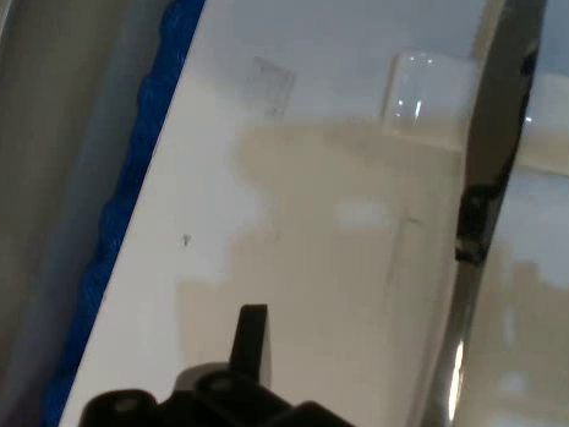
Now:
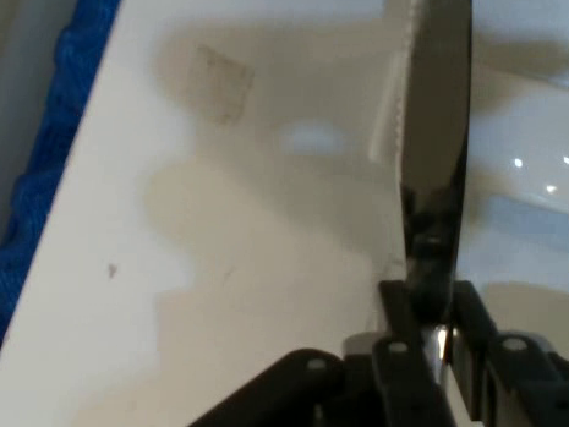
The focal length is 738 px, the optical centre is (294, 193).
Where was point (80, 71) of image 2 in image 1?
[158, 111]
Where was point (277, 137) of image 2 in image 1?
[314, 124]
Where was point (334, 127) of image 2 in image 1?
[358, 113]
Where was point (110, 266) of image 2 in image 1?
[185, 236]
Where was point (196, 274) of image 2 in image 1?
[253, 236]
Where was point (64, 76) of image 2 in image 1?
[145, 116]
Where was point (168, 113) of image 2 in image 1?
[230, 110]
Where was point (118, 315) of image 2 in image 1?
[192, 272]
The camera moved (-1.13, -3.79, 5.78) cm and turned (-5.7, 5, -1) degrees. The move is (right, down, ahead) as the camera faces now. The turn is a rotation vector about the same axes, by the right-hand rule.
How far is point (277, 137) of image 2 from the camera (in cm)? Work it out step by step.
Match in image 1: (314, 124)
Lens distortion: small
Corrected for the turn = (314, 124) rotated by (5.7, -5, 1) degrees = (251, 49)
Shift in y = 49 - 137 = -88 px
Pixels from centre = 49 - 193 = -144 px
Depth = (focal length * move down - pixels from centre * move ahead) / shift = (738 * (-3.79) - (-144) * 5.78) / (-88) = (-2797.02 - (-832.32)) / (-88) = -1964.7 / (-88) = 22.3 cm
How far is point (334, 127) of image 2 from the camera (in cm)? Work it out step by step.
Match in image 1: (358, 113)
Lens distortion: small
Corrected for the turn = (358, 113) rotated by (5.7, -5, 1) degrees = (296, 39)
Shift in y = 39 - 127 = -88 px
Pixels from centre = 39 - 193 = -154 px
Depth = (focal length * move down - pixels from centre * move ahead) / shift = (738 * (-3.79) - (-154) * 5.78) / (-88) = (-2797.02 - (-890.12)) / (-88) = -1906.9 / (-88) = 21.7 cm
